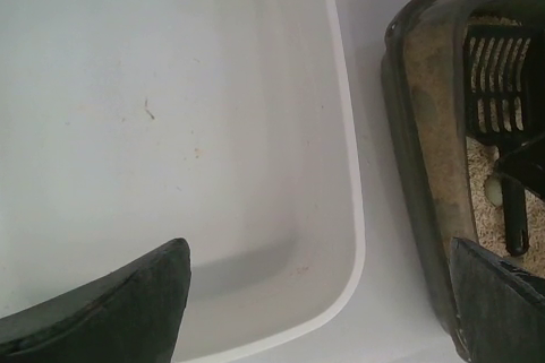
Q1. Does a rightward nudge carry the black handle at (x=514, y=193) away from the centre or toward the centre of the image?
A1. away from the centre

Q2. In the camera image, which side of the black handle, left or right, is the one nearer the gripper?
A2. left

